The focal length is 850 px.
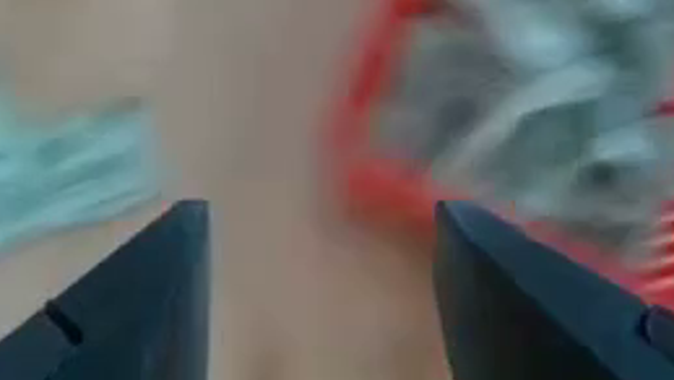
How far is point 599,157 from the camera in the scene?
214mm

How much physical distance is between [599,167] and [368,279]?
6.6 cm

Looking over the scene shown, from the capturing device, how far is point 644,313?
0.250 feet

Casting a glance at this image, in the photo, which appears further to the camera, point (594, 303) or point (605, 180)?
point (605, 180)

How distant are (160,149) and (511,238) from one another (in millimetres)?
153

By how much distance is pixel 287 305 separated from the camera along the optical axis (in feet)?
0.74

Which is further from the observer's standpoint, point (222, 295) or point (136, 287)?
point (222, 295)

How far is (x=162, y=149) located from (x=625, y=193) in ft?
0.39

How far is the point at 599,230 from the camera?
0.22m

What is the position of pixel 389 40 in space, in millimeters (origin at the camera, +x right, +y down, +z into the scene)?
(12, -35, 195)

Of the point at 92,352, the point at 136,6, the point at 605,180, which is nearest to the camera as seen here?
the point at 92,352

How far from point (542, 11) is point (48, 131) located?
0.15 metres

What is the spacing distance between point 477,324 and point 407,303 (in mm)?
144

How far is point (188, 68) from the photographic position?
0.24 metres

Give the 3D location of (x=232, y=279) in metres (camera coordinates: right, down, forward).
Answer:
(-0.028, 0.023, 0.225)

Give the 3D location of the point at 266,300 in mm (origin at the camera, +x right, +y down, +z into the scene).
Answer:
(-19, 28, 226)

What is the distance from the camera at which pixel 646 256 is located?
0.23 m

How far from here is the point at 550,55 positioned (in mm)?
248

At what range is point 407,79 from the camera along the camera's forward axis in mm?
240

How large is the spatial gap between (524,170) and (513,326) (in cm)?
13.4

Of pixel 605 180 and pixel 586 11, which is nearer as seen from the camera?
pixel 605 180

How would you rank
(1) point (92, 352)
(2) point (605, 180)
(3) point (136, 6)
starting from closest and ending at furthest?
(1) point (92, 352) < (2) point (605, 180) < (3) point (136, 6)

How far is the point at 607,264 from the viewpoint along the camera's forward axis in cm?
22.3
